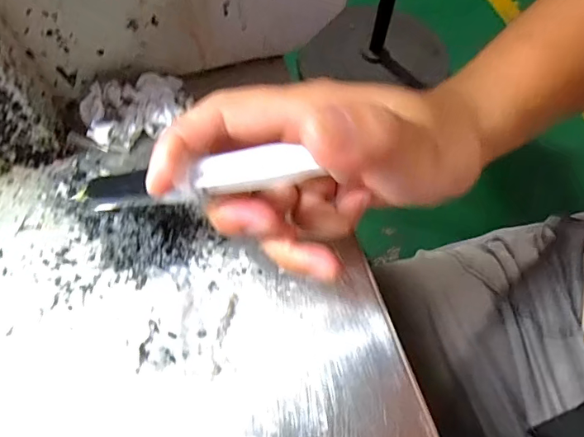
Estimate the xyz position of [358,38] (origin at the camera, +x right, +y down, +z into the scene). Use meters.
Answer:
(0.175, -0.472, 1.205)

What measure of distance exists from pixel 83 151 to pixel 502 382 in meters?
0.368

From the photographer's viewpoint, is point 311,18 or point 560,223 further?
point 560,223

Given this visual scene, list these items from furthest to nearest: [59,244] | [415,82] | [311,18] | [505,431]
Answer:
[415,82] > [505,431] > [311,18] > [59,244]

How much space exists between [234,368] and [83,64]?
0.203 meters

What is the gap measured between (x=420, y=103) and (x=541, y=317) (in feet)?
0.952

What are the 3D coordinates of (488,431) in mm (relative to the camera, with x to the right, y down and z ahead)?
(166, 180, 397)

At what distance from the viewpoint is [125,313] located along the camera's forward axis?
0.807 feet

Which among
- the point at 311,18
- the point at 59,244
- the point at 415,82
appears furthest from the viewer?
the point at 415,82

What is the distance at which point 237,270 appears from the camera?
26.0 centimetres

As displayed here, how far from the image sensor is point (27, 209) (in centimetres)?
27.4

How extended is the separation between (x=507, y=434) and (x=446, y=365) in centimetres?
7.6

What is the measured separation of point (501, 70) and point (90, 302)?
242mm

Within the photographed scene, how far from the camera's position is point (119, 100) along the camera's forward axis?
28.4 centimetres

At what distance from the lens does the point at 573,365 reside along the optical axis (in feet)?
1.152

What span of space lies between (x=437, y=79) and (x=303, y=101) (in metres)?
1.243

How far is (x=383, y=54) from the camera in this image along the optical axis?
1.242 m

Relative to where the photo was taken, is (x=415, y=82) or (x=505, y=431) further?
(x=415, y=82)

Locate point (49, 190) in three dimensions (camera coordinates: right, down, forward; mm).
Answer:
(-146, -17, 279)

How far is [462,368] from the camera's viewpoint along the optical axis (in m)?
0.392

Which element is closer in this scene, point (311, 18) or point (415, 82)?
point (311, 18)

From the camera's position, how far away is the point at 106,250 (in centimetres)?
26.0

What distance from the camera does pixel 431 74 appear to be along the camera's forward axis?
128.7 centimetres
